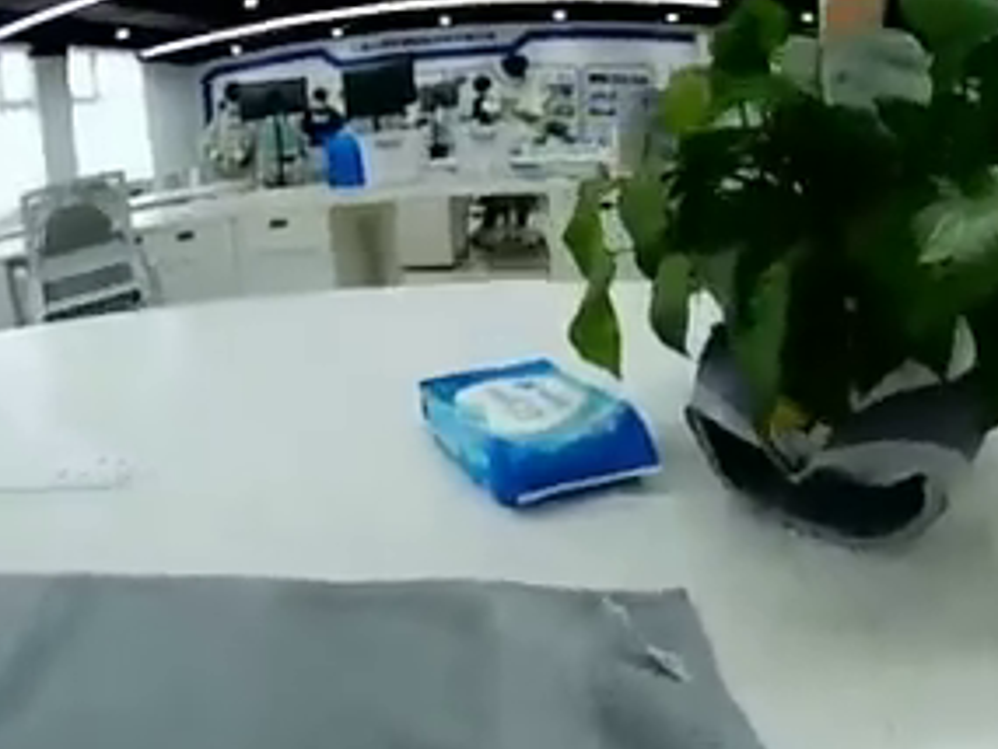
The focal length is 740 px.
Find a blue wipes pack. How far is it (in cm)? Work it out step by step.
Location: (534, 425)
Opposite edges: (442, 448), (638, 408)
Size in pixels = √((638 - 442)² + (448 - 408)²) = 200 px
Real size ≈ 12.8 cm
Distance from the camera = focal length · real size / size in pixels = 740 · 12.8 / 200 = 47.4 cm
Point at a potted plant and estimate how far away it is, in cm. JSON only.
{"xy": [856, 211], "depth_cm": 27.8}
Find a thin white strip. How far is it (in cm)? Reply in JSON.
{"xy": [15, 477], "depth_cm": 52.8}
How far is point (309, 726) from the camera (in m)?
0.283
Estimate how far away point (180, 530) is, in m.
0.436
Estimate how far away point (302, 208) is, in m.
2.517
